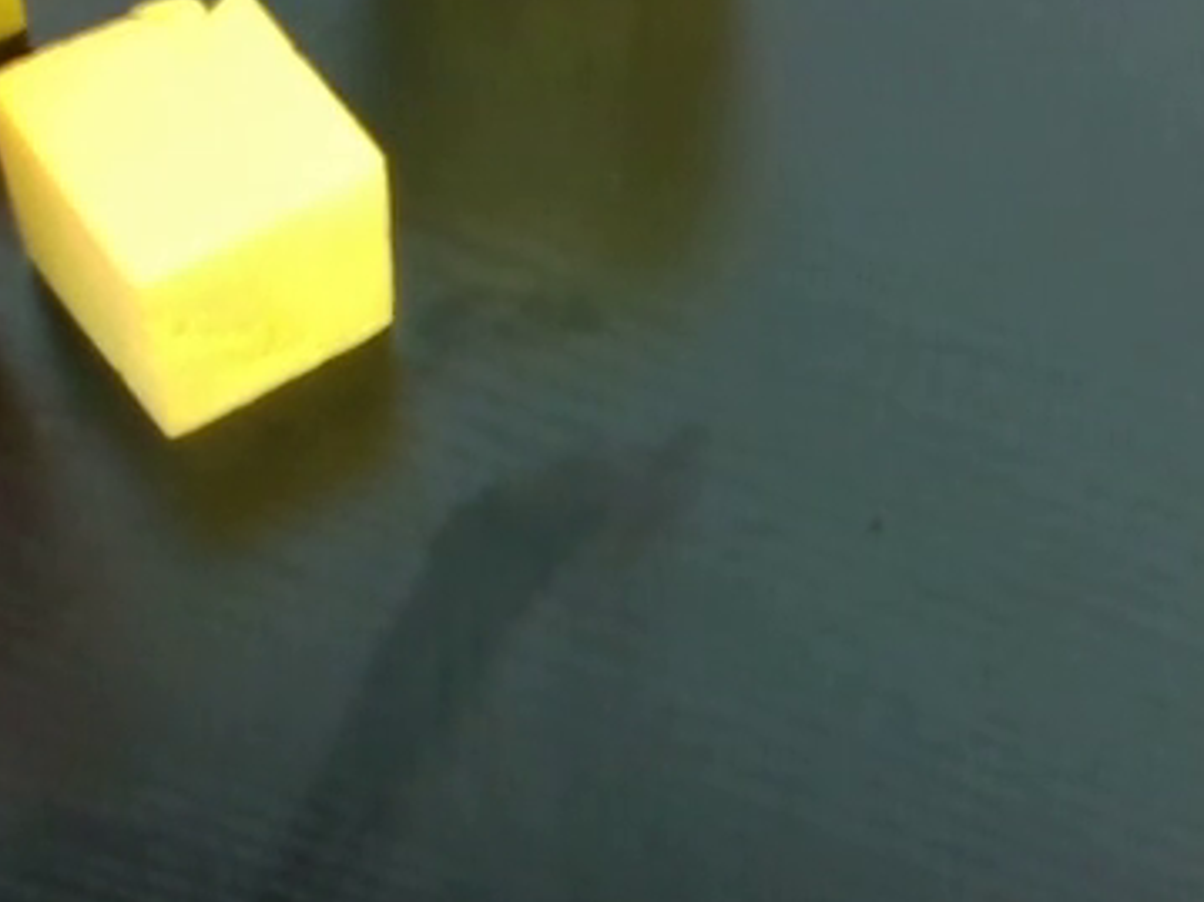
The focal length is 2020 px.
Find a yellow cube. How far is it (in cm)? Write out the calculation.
Location: (196, 196)
Edge pixels: (113, 25), (295, 377)
Apparent size = √((295 − 113)² + (377 − 25)²) = 396 px
Actual size ≈ 5.1 cm
Distance from the camera = focal length × actual size ÷ apparent size = 2020 × 5.1 ÷ 396 = 26.0 cm
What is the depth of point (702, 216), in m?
0.319
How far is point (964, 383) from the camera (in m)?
0.314
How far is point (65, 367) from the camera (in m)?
0.285
